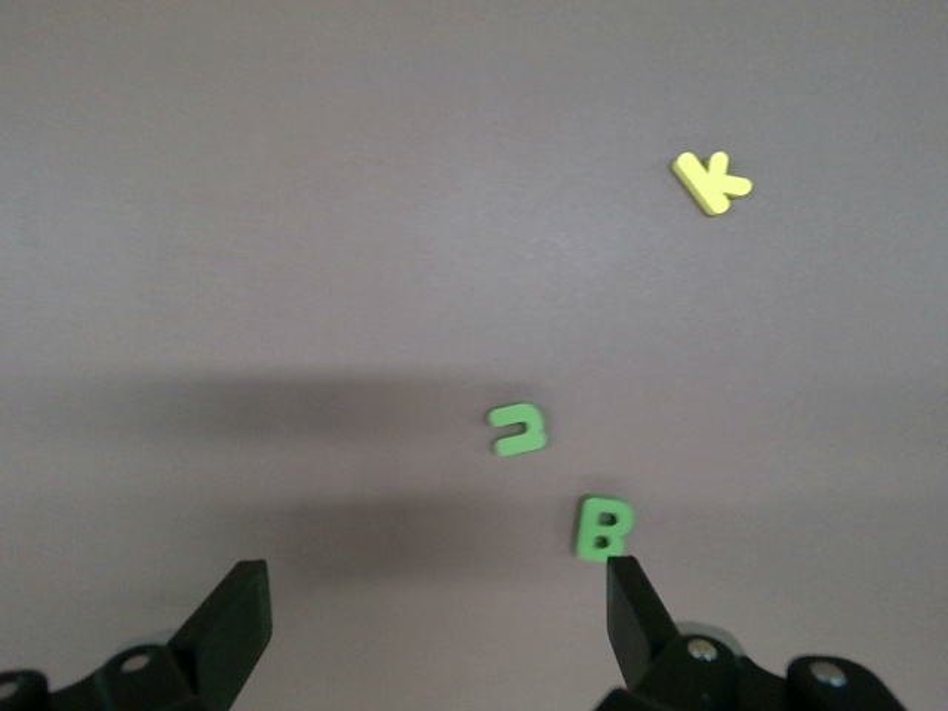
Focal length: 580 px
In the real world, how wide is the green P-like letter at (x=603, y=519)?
Just about 2.5 centimetres.
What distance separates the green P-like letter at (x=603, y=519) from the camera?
The green P-like letter at (x=603, y=519) sits about 28.0 centimetres away.
